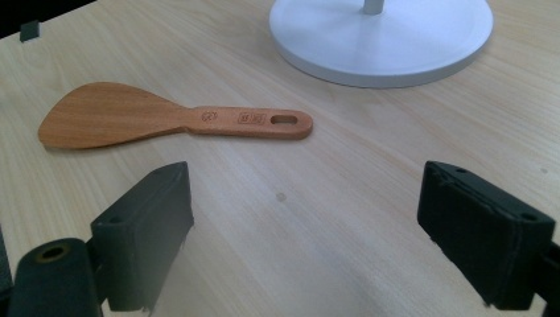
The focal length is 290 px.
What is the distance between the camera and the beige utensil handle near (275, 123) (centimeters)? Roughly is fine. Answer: About 22 centimeters.
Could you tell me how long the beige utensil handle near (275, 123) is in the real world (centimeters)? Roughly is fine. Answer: About 9 centimeters.
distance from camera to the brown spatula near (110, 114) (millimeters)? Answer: About 238 millimeters.
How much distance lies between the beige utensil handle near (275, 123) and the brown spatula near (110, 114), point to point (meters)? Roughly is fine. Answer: About 0.14 meters.
